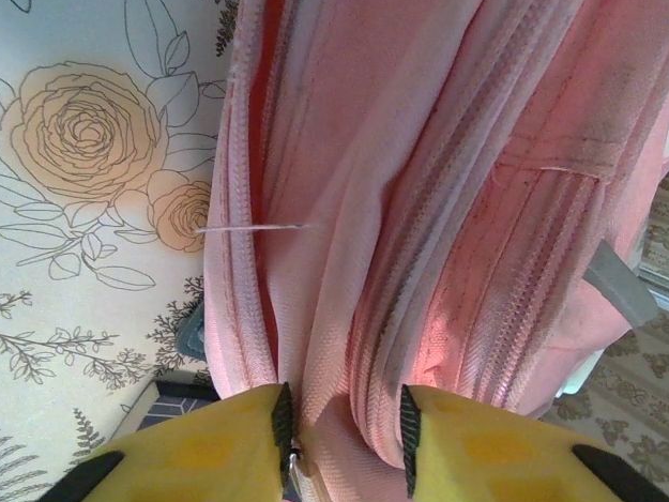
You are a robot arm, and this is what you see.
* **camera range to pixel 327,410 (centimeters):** 10.1
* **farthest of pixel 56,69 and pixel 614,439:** pixel 614,439
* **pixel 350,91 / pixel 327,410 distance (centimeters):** 8.2
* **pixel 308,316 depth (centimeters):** 10.4
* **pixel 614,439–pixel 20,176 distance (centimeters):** 85.0
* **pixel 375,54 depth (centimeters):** 10.6
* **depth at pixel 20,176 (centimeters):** 11.2
